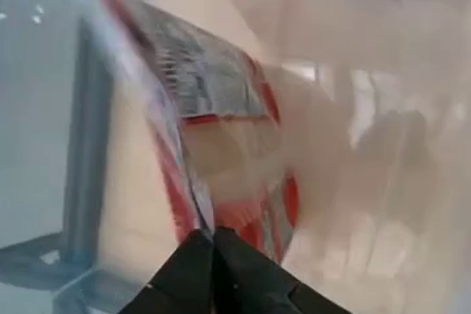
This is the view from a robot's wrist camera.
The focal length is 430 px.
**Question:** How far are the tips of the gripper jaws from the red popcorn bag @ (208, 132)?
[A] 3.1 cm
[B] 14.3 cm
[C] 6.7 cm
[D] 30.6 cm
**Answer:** [A]

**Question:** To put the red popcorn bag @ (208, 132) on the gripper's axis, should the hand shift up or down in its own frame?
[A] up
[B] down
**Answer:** [A]

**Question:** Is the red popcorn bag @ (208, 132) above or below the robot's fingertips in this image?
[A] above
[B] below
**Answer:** [A]

